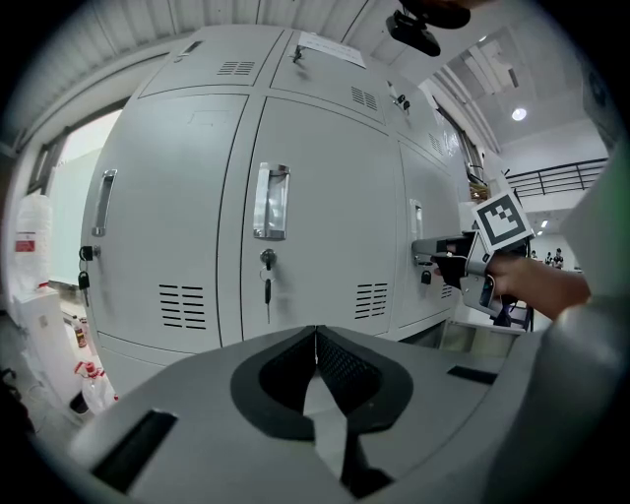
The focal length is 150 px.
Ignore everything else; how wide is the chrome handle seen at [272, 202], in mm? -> Looks like 42 mm.
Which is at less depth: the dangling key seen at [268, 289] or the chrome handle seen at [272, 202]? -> The dangling key, it seems.
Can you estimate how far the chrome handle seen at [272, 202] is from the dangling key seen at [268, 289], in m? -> They're about 0.114 m apart.
